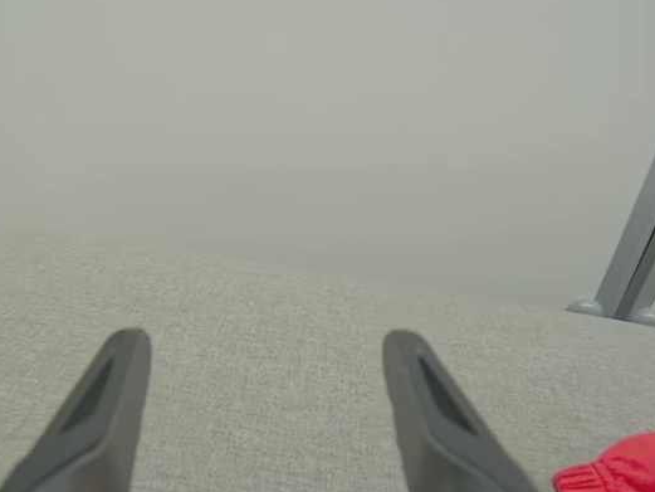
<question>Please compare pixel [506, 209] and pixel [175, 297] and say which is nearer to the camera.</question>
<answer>Of pixel [506, 209] and pixel [175, 297], the shallower in depth is pixel [175, 297].</answer>
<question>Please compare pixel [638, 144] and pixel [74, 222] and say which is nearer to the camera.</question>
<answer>Of pixel [638, 144] and pixel [74, 222], the shallower in depth is pixel [638, 144].</answer>
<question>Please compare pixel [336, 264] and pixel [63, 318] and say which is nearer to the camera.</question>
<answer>Of pixel [336, 264] and pixel [63, 318], the shallower in depth is pixel [63, 318].</answer>
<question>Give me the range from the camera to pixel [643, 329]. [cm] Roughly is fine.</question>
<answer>Pixel [643, 329] sits 41 centimetres from the camera.</answer>
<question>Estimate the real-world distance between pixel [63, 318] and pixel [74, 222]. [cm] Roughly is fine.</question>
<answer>The Euclidean distance from pixel [63, 318] to pixel [74, 222] measures 47 centimetres.</answer>
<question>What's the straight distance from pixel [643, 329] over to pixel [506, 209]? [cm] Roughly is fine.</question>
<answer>The distance of pixel [643, 329] from pixel [506, 209] is about 28 centimetres.</answer>
